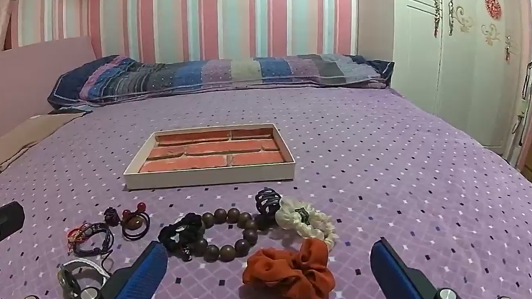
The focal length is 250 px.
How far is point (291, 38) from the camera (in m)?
1.730
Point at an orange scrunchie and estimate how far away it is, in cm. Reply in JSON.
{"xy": [301, 277], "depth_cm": 22.4}
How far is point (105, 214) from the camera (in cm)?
34.2
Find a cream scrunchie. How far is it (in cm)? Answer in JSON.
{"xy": [289, 216], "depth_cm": 31.5}
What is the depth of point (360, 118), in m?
0.794
